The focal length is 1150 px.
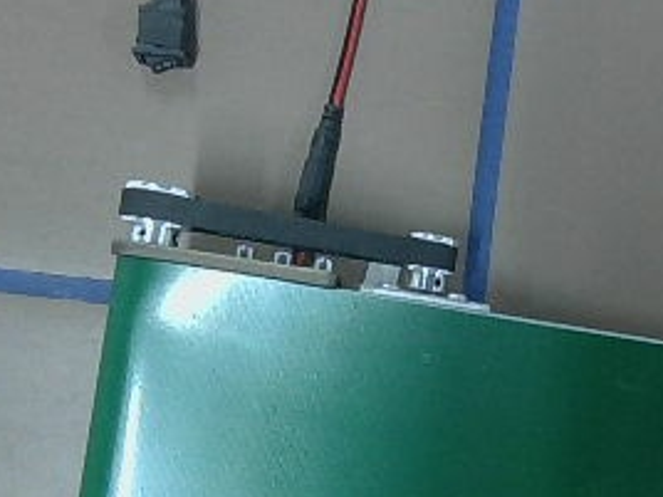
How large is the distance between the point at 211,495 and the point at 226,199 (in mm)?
135

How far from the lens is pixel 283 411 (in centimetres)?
40.4

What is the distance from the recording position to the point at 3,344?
0.49 meters

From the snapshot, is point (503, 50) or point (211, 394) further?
point (503, 50)

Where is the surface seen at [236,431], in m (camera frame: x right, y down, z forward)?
(-0.033, 0.064, 0.405)

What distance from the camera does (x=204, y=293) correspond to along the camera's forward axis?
410 millimetres

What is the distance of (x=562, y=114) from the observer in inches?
18.77

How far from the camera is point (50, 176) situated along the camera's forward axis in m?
0.49

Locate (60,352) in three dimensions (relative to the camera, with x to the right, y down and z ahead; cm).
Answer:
(-11.1, 4.4, 48.7)

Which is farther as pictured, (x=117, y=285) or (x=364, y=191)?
(x=364, y=191)

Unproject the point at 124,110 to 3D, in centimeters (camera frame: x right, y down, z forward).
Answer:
(-8.4, -5.6, 49.3)

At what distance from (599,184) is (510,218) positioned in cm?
4.0

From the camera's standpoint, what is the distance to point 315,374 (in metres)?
0.40

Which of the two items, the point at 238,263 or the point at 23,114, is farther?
the point at 23,114

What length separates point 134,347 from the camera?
0.41 m

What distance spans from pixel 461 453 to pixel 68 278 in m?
0.19

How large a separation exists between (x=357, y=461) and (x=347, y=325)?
0.05 m

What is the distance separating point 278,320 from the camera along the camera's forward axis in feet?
1.33

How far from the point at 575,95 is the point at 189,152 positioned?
0.530 feet

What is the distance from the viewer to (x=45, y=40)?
0.50m

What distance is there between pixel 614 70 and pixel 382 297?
0.15 metres
